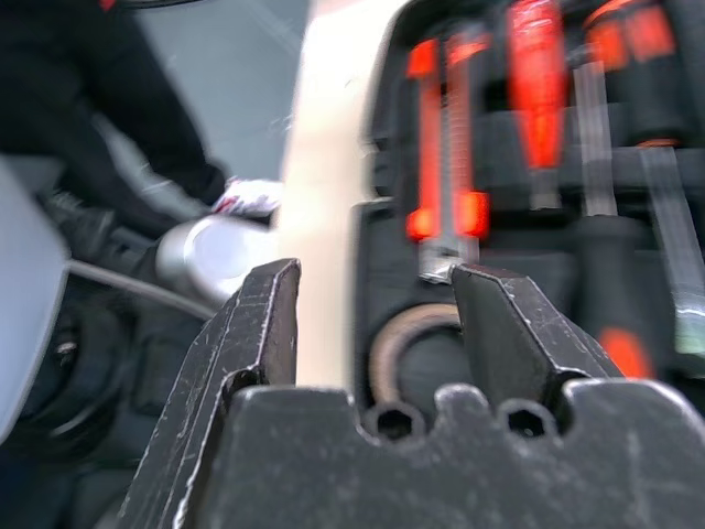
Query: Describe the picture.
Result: A dark gripper is held over a black case of orange and black hand tools on a light surface, with a person's legs and a grey floor blurred in the background.
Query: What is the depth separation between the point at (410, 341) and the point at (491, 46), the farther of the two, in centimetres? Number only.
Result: 5.0
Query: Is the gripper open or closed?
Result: The gripper is open.
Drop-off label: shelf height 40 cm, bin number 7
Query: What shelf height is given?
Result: 40 cm
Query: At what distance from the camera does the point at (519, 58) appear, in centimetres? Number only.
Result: 21.1
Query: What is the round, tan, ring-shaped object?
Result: It looks like a roll of tape.
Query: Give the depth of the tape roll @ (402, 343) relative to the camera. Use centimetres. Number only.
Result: 17.3
